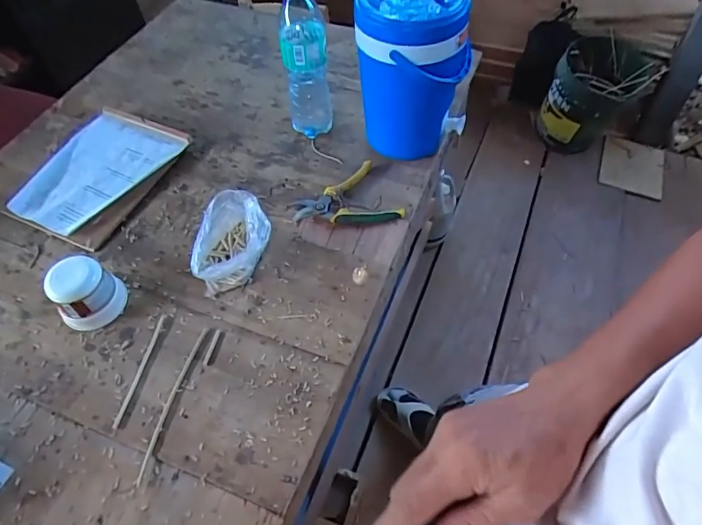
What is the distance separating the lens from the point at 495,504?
0.268 metres

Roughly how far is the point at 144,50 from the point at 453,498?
117.5 cm

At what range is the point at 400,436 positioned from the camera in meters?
1.306

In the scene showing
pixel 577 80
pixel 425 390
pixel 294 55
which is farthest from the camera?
pixel 577 80

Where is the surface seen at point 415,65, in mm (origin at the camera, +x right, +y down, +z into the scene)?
(98, -298, 720)

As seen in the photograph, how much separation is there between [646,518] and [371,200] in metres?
0.642

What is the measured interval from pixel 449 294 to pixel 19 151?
4.381ft

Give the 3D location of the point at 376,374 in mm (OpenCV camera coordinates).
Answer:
(77, 346, 1473)

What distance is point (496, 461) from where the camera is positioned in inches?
10.80

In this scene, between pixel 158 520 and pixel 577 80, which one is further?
pixel 577 80

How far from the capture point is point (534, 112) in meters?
2.299

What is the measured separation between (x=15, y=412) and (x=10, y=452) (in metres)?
0.053

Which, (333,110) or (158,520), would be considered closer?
(158,520)

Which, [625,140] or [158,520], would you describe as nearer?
[158,520]

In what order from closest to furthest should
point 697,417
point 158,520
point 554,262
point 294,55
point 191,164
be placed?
point 697,417, point 158,520, point 294,55, point 191,164, point 554,262

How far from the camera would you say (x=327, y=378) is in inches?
25.47

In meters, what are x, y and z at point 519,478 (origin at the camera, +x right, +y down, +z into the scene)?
(0.095, 0.122, 0.269)

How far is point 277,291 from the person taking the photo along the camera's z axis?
727mm

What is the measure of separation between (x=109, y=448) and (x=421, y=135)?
2.771 feet

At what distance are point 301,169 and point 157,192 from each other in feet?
0.851

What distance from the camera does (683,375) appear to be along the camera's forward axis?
287mm

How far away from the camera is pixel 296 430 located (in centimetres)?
60.7

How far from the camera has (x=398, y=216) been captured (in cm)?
80.1
